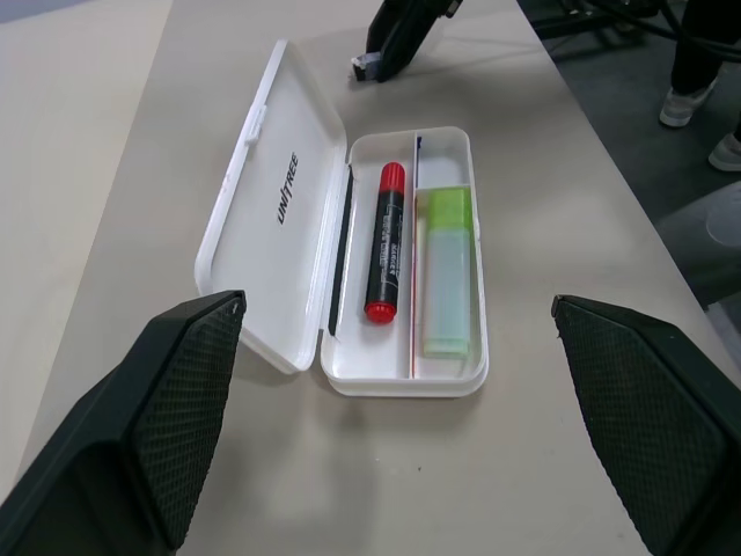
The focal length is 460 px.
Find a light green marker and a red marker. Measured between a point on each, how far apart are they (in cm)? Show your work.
Light green marker: pixel (446, 271), depth ≈ 27.1 cm
Red marker: pixel (384, 242), depth ≈ 27.7 cm
Difference in the image plane ≈ 4.0 cm
Depth difference = 27.7 - 27.1 = 0.6 cm
Total distance = sqrt(difference in the image plane^2 + depth difference^2) = sqrt(4.0^2 + 0.6^2) = 4.0 cm
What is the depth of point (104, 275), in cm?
35.5
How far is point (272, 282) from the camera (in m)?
0.225
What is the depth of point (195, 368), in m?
0.075
